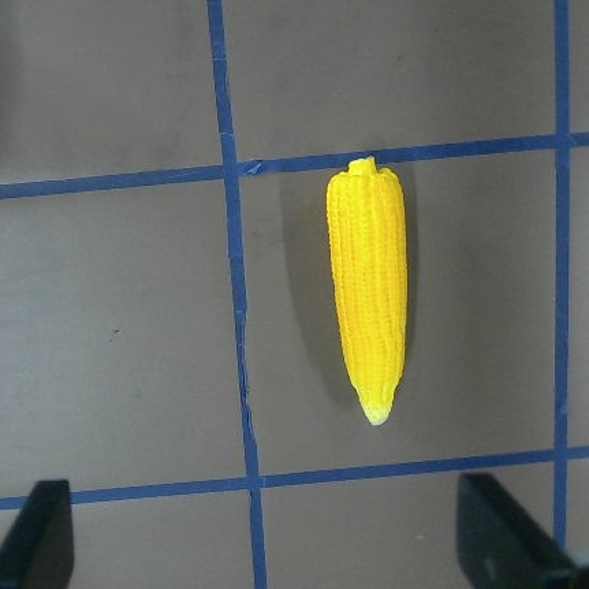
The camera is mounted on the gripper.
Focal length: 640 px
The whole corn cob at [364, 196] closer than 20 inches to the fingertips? Yes.
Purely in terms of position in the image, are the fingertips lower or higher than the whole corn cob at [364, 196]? Lower.
